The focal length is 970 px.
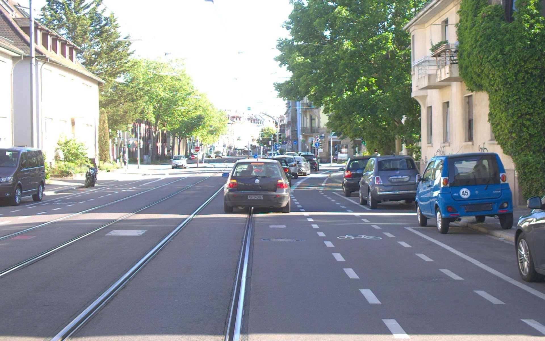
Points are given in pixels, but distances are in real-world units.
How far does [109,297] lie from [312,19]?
3669 cm

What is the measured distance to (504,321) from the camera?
907 centimetres

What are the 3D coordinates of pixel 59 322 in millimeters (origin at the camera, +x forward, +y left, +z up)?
(9087, 1970, -1439)

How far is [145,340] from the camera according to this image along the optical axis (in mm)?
8004

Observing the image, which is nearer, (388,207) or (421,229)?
(421,229)

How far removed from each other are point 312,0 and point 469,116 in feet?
55.4

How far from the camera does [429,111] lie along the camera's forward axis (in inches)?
1633

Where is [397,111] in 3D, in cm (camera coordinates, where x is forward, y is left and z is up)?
(4234, -553, 240)

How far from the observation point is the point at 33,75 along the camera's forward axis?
59.9 m

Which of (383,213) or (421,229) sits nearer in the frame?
(421,229)

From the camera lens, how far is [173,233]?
62.1 ft

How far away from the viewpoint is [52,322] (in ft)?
29.8

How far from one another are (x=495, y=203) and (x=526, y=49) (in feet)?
27.4

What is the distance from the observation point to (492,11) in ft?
87.5

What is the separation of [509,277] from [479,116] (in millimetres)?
20518

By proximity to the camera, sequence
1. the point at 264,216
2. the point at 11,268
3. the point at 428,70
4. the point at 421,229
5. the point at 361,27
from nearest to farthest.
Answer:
the point at 11,268, the point at 421,229, the point at 264,216, the point at 428,70, the point at 361,27

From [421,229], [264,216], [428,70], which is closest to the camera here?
[421,229]

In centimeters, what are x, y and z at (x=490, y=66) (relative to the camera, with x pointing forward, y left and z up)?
(2666, -603, 274)

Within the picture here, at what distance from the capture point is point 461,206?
18.5m

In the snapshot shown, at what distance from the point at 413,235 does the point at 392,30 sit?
26.3 m

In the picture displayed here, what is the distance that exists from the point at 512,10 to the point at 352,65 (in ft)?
57.8

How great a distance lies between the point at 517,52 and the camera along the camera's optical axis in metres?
25.8

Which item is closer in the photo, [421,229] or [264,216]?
[421,229]
